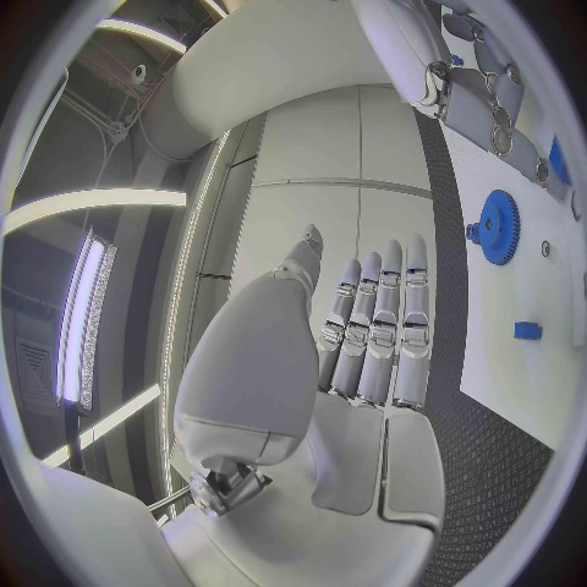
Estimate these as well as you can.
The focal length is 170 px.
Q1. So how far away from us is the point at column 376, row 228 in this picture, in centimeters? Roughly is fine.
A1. 82

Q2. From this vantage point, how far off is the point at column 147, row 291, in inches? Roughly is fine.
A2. 50

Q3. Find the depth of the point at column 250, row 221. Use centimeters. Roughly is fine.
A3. 115

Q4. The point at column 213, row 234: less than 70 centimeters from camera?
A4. no

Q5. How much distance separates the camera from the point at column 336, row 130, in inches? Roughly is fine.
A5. 38

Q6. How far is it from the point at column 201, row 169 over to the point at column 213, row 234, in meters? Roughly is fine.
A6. 0.60

